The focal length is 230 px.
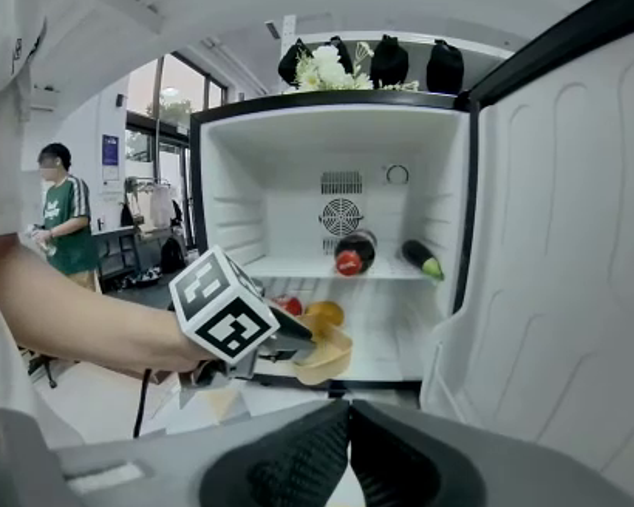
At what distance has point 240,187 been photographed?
439 mm

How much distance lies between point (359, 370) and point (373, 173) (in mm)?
405

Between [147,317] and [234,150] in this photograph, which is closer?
[147,317]

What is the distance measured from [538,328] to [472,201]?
17.6 centimetres

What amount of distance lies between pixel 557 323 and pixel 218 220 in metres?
0.441

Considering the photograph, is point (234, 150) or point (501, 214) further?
point (234, 150)

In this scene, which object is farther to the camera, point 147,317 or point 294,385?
point 294,385

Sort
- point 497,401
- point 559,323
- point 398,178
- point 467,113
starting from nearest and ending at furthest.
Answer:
1. point 559,323
2. point 497,401
3. point 467,113
4. point 398,178

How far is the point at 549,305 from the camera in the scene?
125mm

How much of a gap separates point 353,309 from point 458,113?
0.455m

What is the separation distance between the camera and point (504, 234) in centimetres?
18.6

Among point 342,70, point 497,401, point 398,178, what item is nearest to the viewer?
point 497,401

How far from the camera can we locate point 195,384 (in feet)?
0.790

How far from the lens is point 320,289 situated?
0.567 metres

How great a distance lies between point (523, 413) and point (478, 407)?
0.084 meters

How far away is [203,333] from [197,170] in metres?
0.262

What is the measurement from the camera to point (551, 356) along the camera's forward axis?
114 mm

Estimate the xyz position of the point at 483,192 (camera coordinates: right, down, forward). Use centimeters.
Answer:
(17.0, -6.9, 20.6)

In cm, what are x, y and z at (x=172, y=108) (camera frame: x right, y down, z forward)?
(-274.5, -273.5, 383.9)

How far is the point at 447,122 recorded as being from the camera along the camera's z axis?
0.927 ft

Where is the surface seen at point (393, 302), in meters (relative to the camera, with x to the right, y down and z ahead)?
(0.184, 0.117, 0.534)

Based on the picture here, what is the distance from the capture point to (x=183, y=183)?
425.9 centimetres

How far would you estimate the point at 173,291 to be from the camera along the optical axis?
0.709ft
